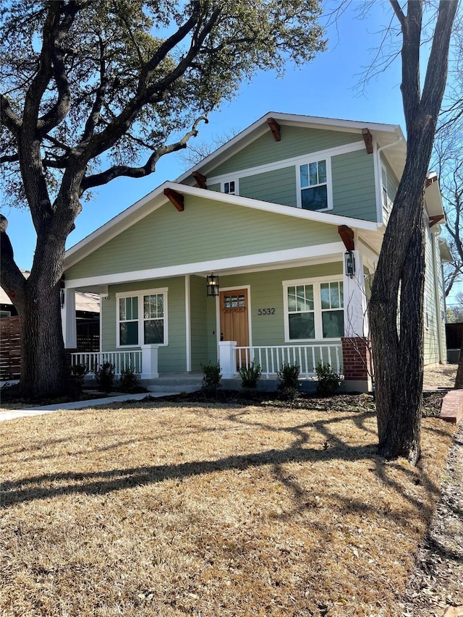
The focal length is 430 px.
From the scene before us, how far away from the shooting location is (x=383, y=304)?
463 centimetres

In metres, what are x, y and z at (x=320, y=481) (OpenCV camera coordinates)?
(0.80, 1.55, 3.83)

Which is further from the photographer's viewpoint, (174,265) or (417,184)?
(174,265)

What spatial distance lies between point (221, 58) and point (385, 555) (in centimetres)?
1360

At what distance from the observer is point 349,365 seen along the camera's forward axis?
867cm

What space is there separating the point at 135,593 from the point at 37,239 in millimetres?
9190

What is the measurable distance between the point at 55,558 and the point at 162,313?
402 inches

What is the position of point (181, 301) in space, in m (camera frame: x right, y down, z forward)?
(-1.44, -0.21, 12.28)

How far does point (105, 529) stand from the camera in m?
2.91

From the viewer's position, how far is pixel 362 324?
8648mm

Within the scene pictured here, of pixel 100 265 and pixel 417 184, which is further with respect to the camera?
pixel 100 265

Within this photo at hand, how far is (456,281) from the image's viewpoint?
125ft

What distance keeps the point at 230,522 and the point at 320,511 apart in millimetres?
732

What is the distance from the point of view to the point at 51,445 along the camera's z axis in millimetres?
4930

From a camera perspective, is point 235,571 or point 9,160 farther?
point 9,160

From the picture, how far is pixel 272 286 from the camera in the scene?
38.8 feet

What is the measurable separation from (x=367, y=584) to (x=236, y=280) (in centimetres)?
1013

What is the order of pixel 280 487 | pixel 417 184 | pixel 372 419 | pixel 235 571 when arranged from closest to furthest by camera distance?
pixel 235 571 < pixel 280 487 < pixel 417 184 < pixel 372 419

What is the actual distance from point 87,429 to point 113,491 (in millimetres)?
2466

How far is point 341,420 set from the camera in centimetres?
636

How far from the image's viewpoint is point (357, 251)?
28.7 ft

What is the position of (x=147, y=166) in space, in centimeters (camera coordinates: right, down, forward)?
(-244, -414, 1252)

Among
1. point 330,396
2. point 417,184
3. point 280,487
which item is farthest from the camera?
point 330,396
